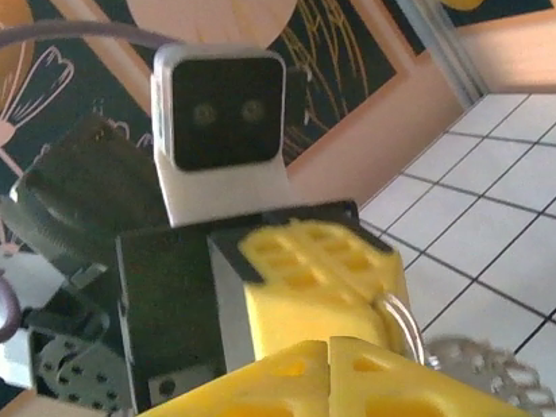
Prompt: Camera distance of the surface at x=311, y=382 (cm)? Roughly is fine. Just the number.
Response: 8

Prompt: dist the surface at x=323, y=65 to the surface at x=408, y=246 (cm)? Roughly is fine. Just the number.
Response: 33

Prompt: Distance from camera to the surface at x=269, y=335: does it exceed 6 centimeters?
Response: Yes.

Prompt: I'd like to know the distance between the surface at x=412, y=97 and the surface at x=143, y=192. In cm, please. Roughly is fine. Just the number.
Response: 69

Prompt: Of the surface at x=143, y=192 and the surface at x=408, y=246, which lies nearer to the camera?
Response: surface at x=143, y=192

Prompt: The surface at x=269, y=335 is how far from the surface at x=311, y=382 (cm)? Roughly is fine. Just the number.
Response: 7

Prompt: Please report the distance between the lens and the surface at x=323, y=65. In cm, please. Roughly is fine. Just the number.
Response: 81

